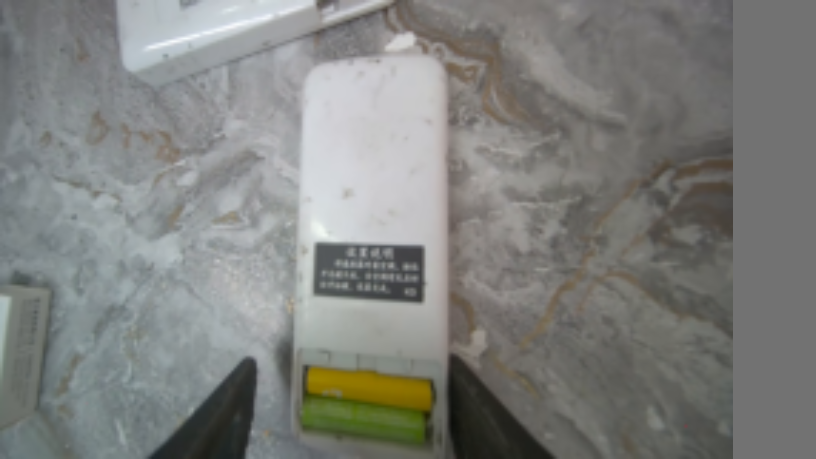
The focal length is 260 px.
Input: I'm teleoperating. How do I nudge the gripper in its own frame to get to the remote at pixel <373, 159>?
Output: 10mm to the right, 66mm up and 29mm forward, gripper frame.
